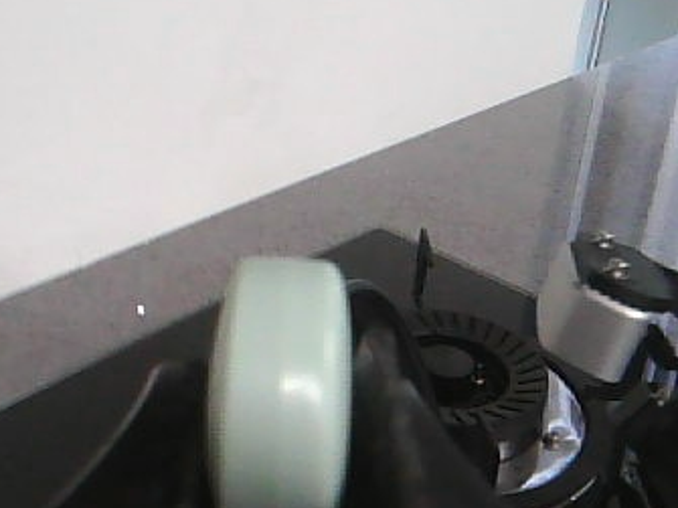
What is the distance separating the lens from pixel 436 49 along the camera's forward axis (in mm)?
926

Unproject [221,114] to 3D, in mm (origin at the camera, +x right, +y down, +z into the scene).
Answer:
(-89, -106, 745)

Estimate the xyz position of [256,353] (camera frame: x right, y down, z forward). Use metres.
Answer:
(-0.009, 0.010, 0.104)

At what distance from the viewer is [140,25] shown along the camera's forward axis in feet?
2.141

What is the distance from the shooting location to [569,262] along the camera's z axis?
12.07 inches

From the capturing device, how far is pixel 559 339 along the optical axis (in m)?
0.297

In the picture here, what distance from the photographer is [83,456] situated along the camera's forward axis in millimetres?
528

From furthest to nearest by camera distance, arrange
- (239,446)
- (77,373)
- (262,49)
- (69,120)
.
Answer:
(262,49)
(69,120)
(77,373)
(239,446)

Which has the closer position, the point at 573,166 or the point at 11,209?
the point at 11,209

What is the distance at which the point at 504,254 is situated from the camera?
0.771m

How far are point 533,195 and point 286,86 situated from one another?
0.797 feet

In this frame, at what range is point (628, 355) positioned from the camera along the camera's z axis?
0.291m

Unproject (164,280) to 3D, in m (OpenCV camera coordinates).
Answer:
(-0.124, 0.019, 0.703)

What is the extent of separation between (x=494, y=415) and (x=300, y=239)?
0.925 ft

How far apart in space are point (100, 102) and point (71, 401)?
0.204 meters

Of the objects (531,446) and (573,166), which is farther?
(573,166)

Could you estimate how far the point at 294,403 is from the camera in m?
0.101

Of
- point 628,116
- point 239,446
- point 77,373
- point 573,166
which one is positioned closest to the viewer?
point 239,446

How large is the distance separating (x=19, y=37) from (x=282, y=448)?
54.4 cm

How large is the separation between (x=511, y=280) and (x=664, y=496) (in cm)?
42.6

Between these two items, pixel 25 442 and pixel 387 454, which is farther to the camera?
pixel 25 442

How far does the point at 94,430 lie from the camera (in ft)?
1.798

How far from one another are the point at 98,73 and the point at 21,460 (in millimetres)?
258
